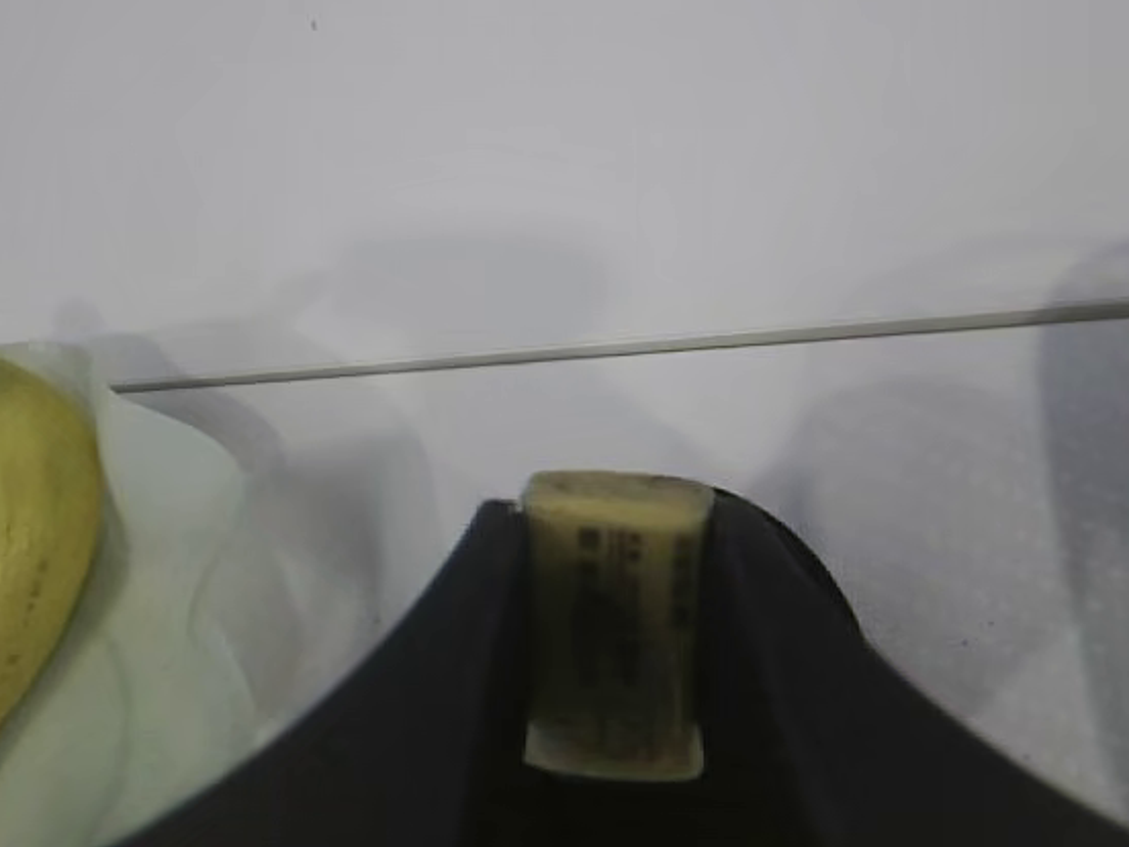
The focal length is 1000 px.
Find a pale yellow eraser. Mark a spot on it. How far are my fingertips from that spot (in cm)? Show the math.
Where the fingertips would meet: at (609, 529), depth ~ 12.1 cm
Pale yellow eraser: at (616, 625), depth ~ 10.7 cm
Ahead = object depth - fingertip depth = 10.7 - 12.1 = -1.4 cm
Right of the fingertips ~ 0.1 cm
Down from the fingertips ~ 0.7 cm
Total distance = sqrt(ahead**2 + right**2 + down**2) = sqrt((-1.4)**2 + 0.1**2 + 0.7**2) = 1.6 cm
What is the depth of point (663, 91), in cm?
37.9
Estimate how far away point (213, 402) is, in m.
0.348
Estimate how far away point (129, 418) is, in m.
0.285
